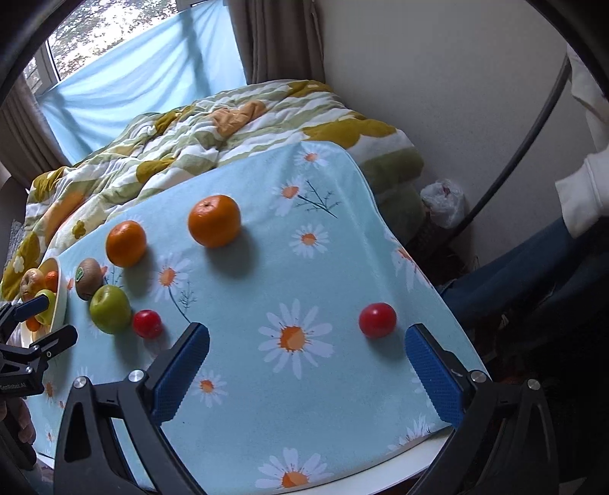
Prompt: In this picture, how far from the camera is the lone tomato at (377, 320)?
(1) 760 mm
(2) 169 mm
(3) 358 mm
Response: (2) 169 mm

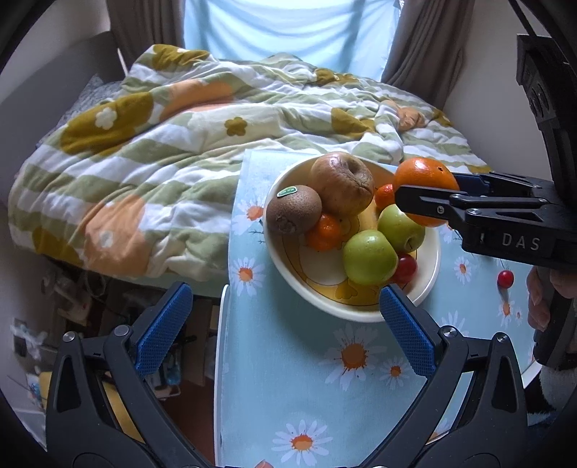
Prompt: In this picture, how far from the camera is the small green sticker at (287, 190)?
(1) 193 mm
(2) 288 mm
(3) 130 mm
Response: (1) 193 mm

